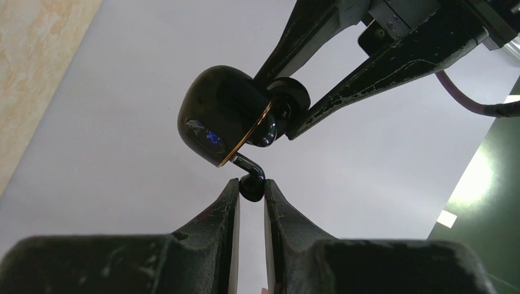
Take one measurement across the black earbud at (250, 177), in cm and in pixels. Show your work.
Real span ≈ 2.6 cm
Opposite edges: (244, 156), (257, 201)
Span in the image = √((257 − 244)² + (201 − 156)²) = 47 px
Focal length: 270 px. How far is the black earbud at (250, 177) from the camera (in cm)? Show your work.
Distance from the camera = focal length × real span ÷ span in the image = 270 × 2.6 ÷ 47 = 14.9 cm
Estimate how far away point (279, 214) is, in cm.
9.4
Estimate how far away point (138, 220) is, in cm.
54.1
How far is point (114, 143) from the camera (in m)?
0.512
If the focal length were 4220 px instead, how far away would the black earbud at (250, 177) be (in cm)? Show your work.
Distance from the camera = focal length × real span ÷ span in the image = 4220 × 2.6 ÷ 47 = 233.4 cm
